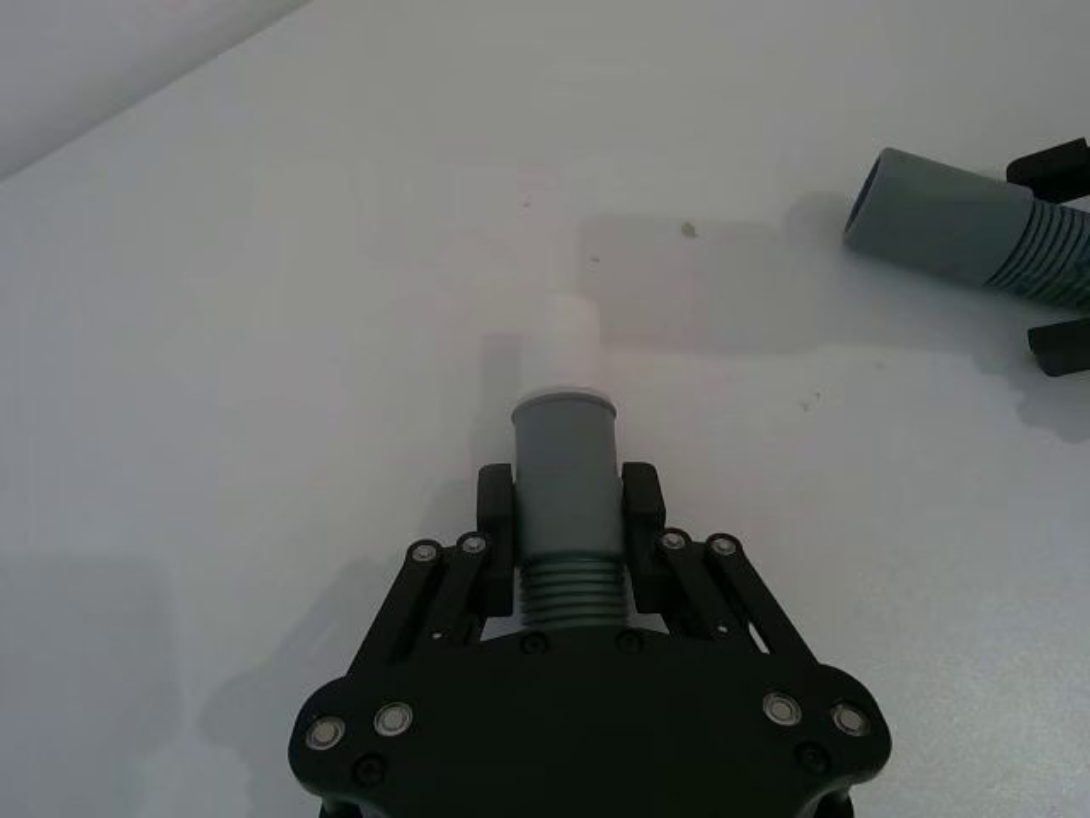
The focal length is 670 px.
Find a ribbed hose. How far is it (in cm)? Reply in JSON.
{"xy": [569, 592], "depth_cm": 14.4}
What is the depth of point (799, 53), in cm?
23.7
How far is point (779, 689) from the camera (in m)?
0.10
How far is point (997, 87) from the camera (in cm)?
22.9
